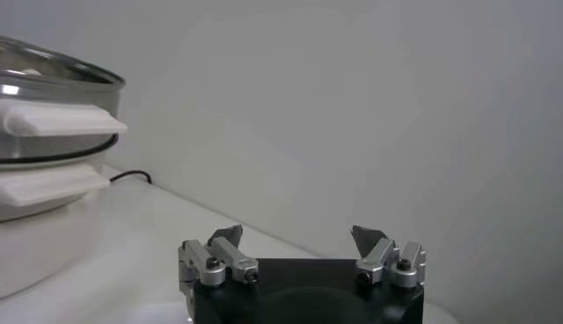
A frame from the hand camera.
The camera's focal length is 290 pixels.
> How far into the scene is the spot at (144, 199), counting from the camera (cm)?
About 54.5cm.
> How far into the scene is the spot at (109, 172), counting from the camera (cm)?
About 61.2cm.
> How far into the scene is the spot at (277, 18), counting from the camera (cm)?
About 50.0cm.
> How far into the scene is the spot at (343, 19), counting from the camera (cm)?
About 46.6cm.
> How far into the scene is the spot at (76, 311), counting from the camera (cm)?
About 29.1cm.
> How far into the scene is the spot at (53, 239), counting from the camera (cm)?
About 29.4cm.
